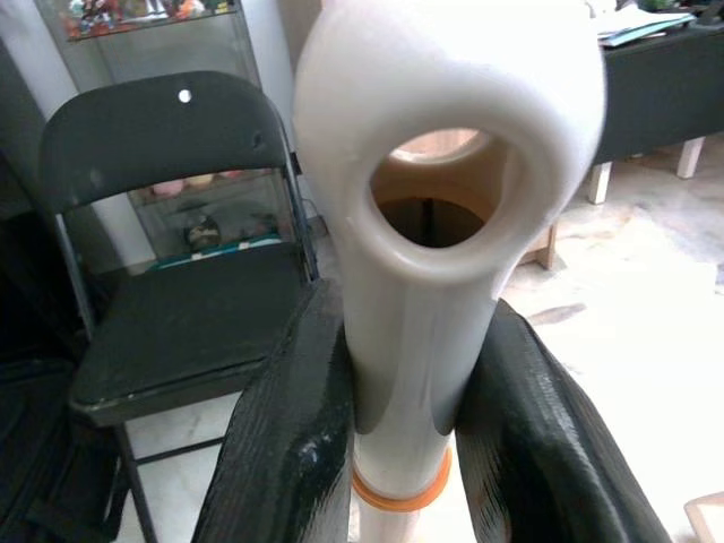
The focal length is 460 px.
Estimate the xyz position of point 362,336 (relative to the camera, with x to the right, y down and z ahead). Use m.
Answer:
(0.000, 0.009, 0.066)

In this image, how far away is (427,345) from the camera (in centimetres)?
6.3

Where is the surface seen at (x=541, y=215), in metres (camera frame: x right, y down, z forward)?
(0.024, -0.007, 0.062)

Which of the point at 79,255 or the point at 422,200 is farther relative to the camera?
the point at 79,255

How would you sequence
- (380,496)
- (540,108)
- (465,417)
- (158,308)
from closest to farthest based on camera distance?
(540,108) → (465,417) → (380,496) → (158,308)

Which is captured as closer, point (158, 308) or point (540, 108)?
point (540, 108)

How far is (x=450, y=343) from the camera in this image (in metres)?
0.064

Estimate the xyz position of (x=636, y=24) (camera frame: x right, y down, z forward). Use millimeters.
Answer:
(805, -728, 1358)

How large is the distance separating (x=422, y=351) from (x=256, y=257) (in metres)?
0.865

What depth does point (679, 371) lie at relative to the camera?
1.021 m

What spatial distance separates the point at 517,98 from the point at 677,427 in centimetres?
110.2

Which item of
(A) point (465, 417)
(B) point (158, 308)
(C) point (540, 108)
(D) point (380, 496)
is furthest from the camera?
(B) point (158, 308)

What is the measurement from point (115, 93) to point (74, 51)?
0.288 metres

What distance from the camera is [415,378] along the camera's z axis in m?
0.068

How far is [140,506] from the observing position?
827 mm

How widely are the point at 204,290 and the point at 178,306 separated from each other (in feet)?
0.172

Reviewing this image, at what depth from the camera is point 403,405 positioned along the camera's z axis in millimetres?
73

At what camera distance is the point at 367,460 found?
9.2cm

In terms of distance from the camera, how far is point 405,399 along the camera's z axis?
7.2 cm

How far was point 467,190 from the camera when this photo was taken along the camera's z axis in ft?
0.209

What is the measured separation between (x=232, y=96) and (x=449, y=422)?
846 millimetres

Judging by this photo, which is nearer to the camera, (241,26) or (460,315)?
(460,315)

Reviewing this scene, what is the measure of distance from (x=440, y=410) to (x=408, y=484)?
3.3cm
